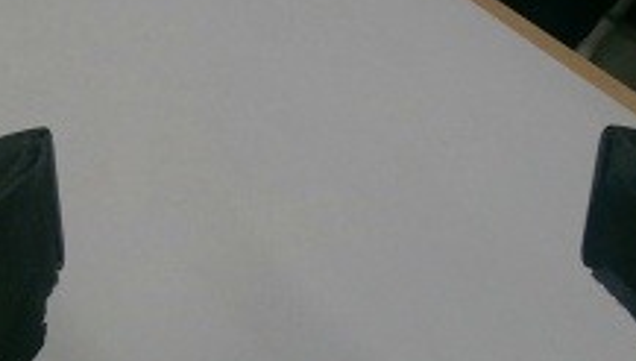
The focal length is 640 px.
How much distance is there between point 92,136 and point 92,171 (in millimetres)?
17

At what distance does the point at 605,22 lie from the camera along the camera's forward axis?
1.594 m

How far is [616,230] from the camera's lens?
0.092 metres

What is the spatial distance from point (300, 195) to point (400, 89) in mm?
113

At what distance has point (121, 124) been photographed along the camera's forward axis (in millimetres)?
227

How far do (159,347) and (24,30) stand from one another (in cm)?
14.4

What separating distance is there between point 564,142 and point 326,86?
14.3 cm

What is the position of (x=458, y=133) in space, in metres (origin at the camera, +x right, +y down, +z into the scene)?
(0.069, -0.024, 0.320)

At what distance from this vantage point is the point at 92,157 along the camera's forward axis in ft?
0.691

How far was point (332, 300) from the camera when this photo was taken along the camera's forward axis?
212mm

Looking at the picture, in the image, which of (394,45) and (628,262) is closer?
(628,262)

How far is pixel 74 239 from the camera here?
187 millimetres

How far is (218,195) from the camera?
0.731 ft

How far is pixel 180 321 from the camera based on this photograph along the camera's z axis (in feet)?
0.601

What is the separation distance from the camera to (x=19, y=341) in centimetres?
7.5

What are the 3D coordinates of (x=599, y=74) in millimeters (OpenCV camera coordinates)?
(217, -83, 505)

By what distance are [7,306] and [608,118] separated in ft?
1.311

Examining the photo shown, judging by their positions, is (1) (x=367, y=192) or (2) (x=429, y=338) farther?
(1) (x=367, y=192)

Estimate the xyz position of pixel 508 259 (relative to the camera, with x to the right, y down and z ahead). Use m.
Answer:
(0.075, 0.031, 0.264)

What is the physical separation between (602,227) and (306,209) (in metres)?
0.149

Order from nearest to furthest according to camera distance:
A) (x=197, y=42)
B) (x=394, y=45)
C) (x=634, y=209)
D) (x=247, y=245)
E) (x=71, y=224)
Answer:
(x=634, y=209), (x=71, y=224), (x=247, y=245), (x=197, y=42), (x=394, y=45)

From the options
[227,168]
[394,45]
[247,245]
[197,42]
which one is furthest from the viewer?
[394,45]

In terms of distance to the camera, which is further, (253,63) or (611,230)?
(253,63)
